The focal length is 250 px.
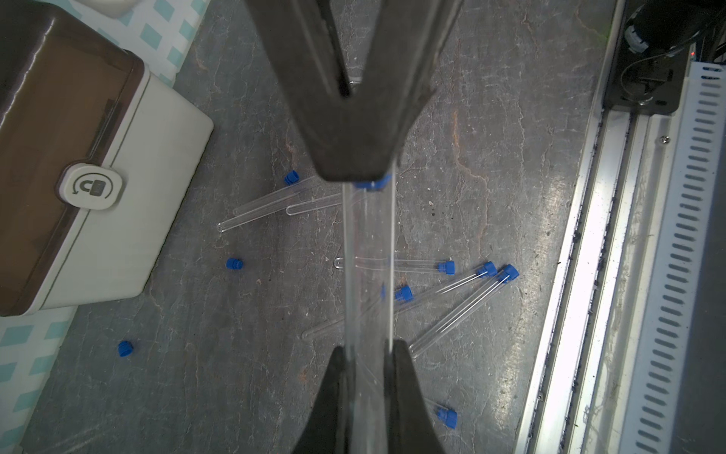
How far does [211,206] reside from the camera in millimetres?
427

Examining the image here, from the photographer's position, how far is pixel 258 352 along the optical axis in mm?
361

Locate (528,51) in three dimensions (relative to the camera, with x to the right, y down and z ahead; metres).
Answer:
(0.227, -0.221, 0.353)

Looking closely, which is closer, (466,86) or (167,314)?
(466,86)

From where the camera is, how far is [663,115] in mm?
300

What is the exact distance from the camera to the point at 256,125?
0.437 meters

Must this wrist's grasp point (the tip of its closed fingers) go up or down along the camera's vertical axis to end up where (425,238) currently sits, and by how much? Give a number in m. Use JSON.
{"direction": "up", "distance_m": 0.028}

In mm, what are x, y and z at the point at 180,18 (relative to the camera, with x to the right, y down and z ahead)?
(-382, -387, 518)

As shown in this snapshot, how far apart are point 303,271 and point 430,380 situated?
0.695 ft

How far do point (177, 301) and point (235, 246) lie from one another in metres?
0.128

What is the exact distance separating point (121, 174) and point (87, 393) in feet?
1.169

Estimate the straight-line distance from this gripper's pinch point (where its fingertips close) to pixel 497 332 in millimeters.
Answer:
267

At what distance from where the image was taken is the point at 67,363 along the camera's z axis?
17.18 inches

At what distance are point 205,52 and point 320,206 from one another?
15.75 inches

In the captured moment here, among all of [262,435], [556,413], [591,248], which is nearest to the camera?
[556,413]

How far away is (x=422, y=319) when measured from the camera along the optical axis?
320mm

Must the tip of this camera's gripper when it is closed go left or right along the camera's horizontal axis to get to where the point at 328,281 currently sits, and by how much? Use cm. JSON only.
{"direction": "left", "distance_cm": 5.3}

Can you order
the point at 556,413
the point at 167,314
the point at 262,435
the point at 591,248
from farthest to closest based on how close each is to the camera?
the point at 167,314 → the point at 262,435 → the point at 591,248 → the point at 556,413

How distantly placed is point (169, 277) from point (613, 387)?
611mm

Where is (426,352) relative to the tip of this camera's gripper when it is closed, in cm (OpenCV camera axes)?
(7.4, 10.2, 21.7)

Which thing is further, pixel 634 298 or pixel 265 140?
pixel 265 140

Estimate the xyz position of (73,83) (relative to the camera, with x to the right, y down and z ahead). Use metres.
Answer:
(-0.320, -0.140, 0.277)

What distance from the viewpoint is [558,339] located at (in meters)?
0.286

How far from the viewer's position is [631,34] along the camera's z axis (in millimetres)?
310

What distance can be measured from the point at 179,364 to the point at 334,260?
287mm

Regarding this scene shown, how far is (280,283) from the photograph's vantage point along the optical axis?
1.224ft
